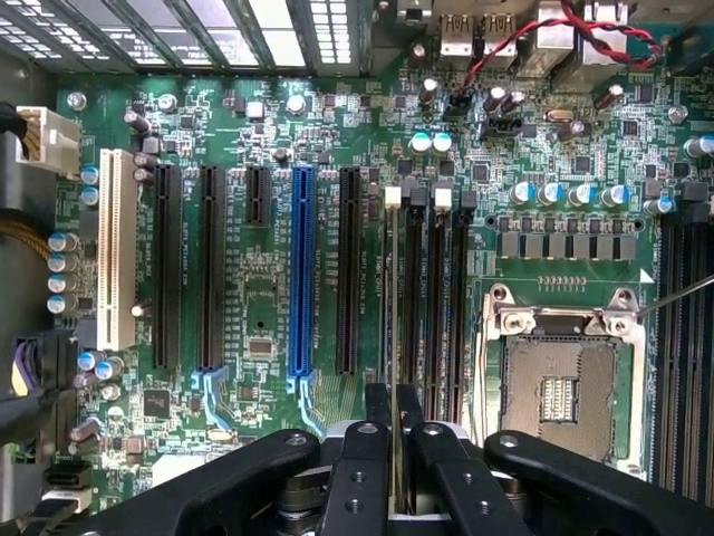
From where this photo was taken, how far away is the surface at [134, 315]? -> 18.9 cm.
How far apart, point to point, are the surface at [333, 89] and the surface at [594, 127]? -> 11.9 cm.
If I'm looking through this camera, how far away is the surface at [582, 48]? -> 16.7 cm.
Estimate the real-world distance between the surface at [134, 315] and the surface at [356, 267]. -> 9.8 cm.
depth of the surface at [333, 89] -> 19.8 cm.
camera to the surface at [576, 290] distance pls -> 19.7 cm.
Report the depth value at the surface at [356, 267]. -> 19.4 cm.
